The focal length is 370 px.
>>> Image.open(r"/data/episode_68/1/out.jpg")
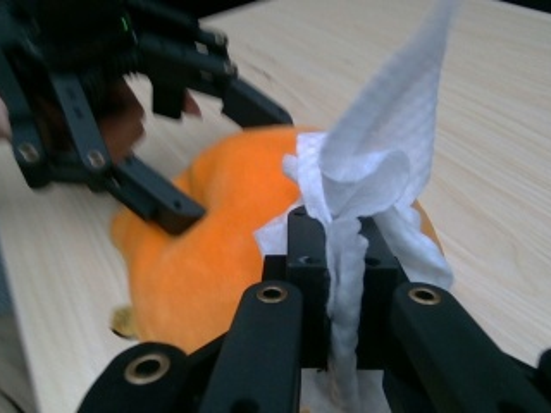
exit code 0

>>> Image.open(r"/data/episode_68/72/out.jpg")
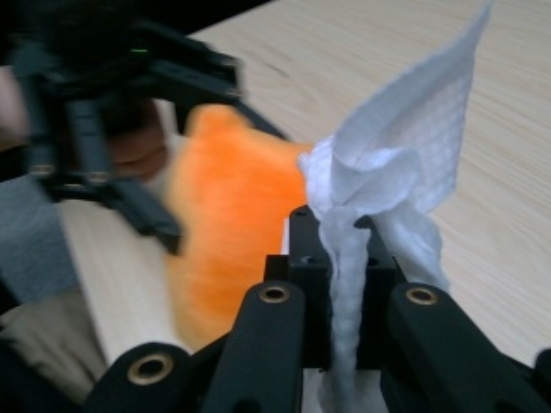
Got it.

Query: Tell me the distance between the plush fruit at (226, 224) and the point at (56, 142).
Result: 10 cm
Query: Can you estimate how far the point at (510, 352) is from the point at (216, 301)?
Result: 16 cm
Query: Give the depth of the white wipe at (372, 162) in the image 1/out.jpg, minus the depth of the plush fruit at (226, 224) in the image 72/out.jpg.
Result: -4 cm
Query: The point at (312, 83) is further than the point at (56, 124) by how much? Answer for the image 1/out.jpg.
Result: 19 cm
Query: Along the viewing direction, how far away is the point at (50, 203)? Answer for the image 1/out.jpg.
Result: 28 cm
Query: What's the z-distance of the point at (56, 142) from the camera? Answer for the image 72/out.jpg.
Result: 17 cm
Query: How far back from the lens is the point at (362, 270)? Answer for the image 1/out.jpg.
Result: 8 cm
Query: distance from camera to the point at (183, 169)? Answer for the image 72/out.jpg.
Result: 15 cm
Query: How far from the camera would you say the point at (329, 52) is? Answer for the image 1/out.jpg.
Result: 41 cm
